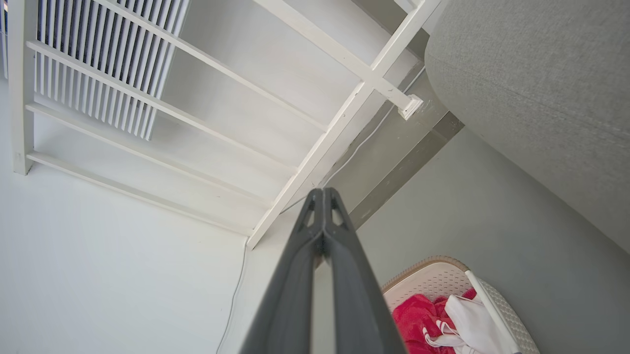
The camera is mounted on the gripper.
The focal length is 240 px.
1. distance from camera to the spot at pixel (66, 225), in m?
Approx. 0.796 m
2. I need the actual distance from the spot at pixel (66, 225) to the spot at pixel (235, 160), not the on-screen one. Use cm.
Approx. 62.9 cm
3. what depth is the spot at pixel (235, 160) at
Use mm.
Approx. 1071 mm
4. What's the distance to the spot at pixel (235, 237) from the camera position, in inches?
Approx. 41.4 in
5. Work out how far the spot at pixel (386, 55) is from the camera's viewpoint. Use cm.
Approx. 64.3 cm
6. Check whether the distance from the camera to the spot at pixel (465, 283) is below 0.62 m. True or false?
True
